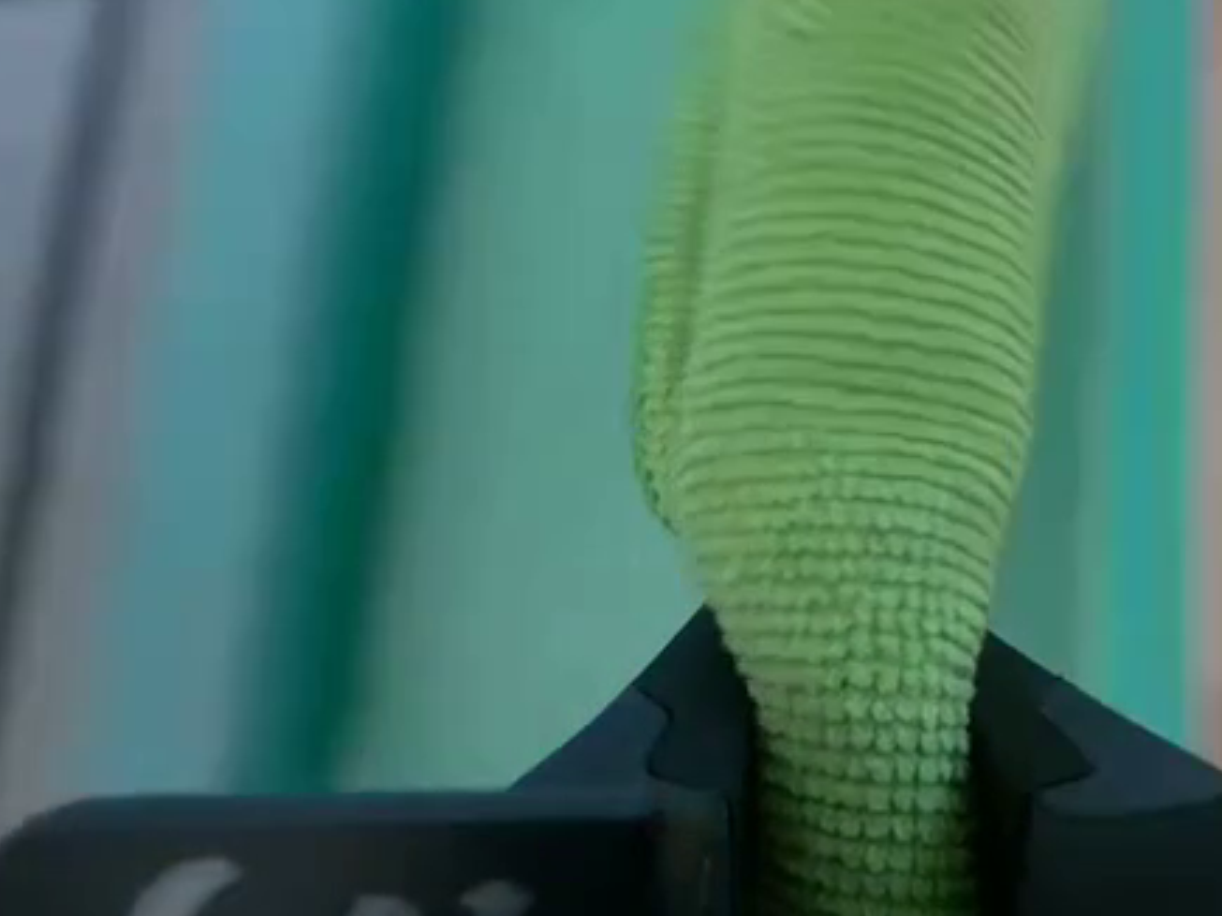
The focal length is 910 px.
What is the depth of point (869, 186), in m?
0.088
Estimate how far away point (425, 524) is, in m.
0.224
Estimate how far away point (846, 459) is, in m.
0.081
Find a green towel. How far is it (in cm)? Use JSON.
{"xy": [841, 332], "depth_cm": 8.4}
